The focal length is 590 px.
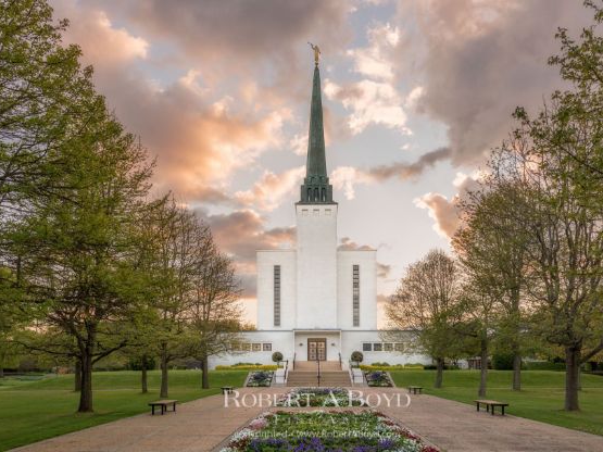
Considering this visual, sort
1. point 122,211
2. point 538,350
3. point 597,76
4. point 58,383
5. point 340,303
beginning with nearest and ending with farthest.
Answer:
point 597,76
point 122,211
point 538,350
point 58,383
point 340,303

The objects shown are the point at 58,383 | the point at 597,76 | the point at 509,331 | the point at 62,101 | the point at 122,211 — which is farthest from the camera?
the point at 58,383

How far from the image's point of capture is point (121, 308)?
19.9 m

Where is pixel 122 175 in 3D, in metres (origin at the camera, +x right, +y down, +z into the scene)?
(-6.73, -1.90, 22.32)

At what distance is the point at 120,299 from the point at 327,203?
4964cm

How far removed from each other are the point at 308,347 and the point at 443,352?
95.3 ft

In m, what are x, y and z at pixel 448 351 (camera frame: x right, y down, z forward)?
(9.04, 7.74, 36.12)

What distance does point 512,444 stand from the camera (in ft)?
48.3

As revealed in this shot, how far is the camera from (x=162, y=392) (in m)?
33.1

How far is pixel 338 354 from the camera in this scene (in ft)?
206

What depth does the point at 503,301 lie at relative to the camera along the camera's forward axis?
2595cm

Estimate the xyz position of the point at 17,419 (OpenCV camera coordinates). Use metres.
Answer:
(-10.98, 7.52, 23.14)

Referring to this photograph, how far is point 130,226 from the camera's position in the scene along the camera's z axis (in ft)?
65.9

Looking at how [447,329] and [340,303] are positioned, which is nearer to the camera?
[447,329]

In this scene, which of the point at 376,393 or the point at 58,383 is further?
the point at 58,383

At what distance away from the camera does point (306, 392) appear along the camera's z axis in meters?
33.0

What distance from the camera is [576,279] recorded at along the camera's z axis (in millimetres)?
22961

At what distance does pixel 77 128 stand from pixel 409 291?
35762mm

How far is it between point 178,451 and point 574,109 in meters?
12.2

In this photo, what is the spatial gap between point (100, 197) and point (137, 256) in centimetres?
361

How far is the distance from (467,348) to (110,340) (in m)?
21.6

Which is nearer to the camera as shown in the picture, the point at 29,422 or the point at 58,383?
the point at 29,422

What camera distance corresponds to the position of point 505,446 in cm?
1451
